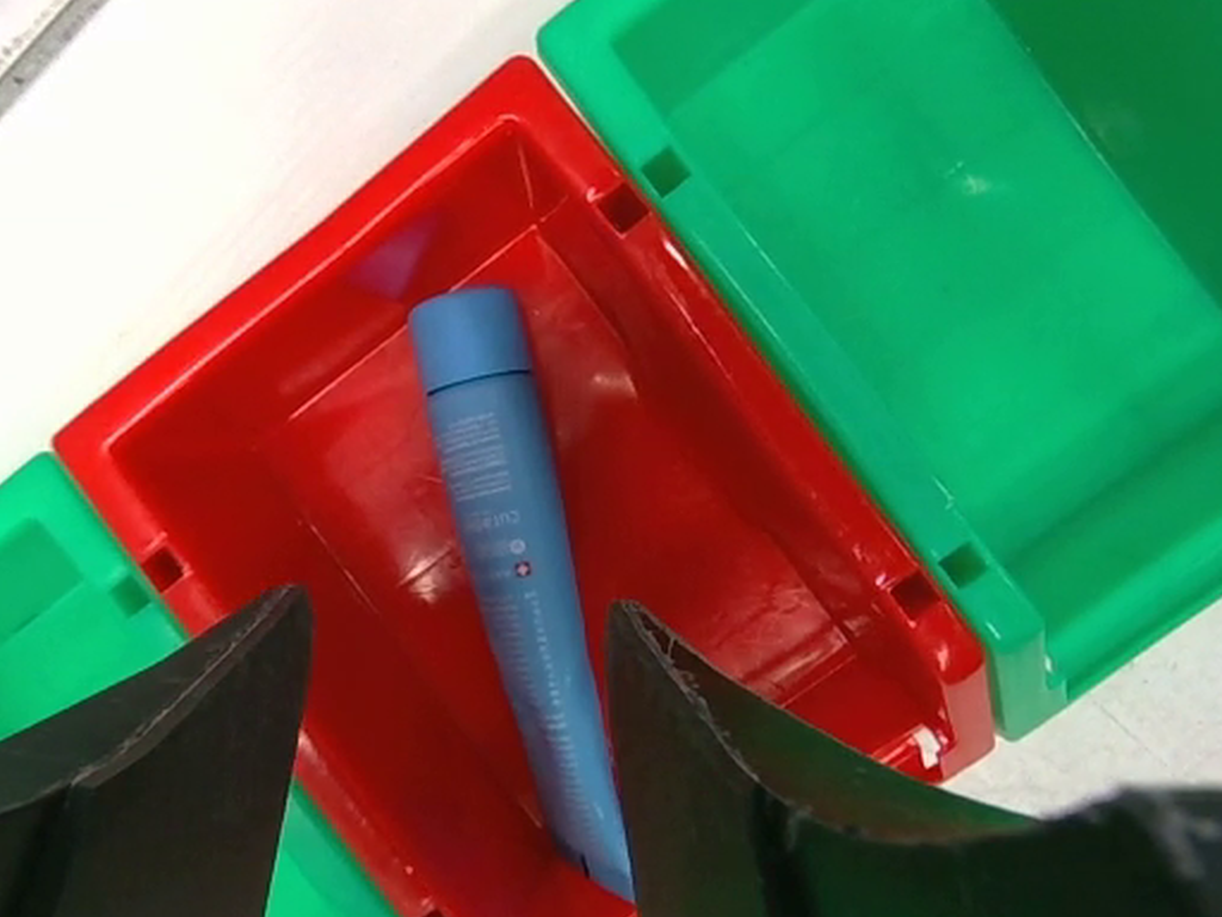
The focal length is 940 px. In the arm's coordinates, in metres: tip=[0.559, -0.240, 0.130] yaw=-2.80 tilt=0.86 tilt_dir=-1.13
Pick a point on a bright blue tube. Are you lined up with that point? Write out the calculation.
Bright blue tube: at (471, 337)
Going straight down, the gripper lands at: (503, 573)
Error right in the picture ≈ -0.008 m
Error up in the picture ≈ 0.055 m
Picture right, in the arm's axes = (cos(yaw), sin(yaw)) = (cos(-2.80), sin(-2.80)) = (-0.942, -0.335)
Picture up, in the arm's axes = (-sin(yaw), cos(yaw)) = (0.335, -0.942)
Move = error right · picture right + error up · picture up = -0.008 · (-0.942, -0.335) + 0.055 · (0.335, -0.942) = (0.026, -0.049) m
Target = tip + move = (0.559, -0.240) + (0.026, -0.049) = (0.585, -0.289) m
Distance to move = √(0.026² + (-0.049)²) = 0.055 m
Lined up (within 0.02 m)? 0.055 ≥ 0.02, so no
